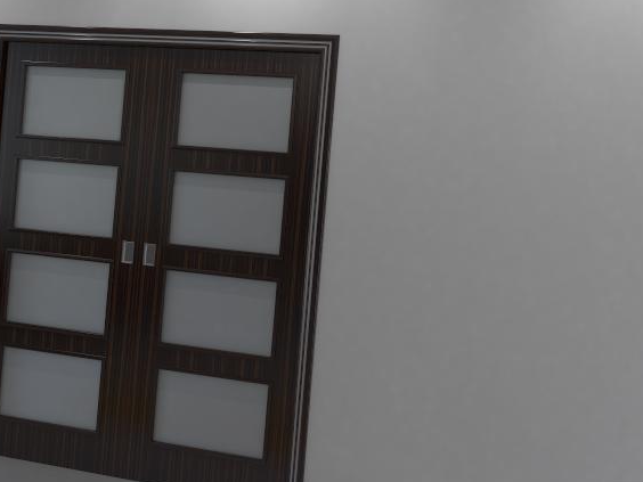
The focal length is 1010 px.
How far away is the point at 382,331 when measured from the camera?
4.28 m

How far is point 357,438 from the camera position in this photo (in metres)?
4.33

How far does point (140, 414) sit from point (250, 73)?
1.62 metres

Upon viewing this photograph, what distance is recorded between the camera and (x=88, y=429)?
4754mm

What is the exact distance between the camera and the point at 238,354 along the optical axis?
14.8ft

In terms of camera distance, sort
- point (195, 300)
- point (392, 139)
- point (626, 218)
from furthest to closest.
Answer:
point (195, 300) > point (392, 139) > point (626, 218)

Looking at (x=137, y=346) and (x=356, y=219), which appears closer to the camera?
(x=356, y=219)

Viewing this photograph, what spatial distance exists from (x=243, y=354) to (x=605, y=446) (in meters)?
1.56

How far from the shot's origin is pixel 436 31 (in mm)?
4183

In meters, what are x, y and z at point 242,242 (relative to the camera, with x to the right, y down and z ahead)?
(-0.35, 0.00, 4.50)

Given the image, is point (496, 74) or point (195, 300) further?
point (195, 300)

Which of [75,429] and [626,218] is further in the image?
[75,429]

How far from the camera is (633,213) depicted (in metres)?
3.98

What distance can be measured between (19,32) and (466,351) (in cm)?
256

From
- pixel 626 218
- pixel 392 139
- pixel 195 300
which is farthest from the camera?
pixel 195 300

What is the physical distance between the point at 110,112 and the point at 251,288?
107 centimetres

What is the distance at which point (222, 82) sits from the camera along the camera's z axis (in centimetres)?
451

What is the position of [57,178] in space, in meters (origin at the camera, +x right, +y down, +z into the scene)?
(-1.25, -0.30, 4.77)

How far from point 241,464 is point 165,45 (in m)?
1.90

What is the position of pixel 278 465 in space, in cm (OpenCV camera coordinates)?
(-19, 97, 446)

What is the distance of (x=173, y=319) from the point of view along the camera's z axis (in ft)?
15.1

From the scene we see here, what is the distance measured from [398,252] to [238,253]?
725mm

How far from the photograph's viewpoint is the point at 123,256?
15.3ft
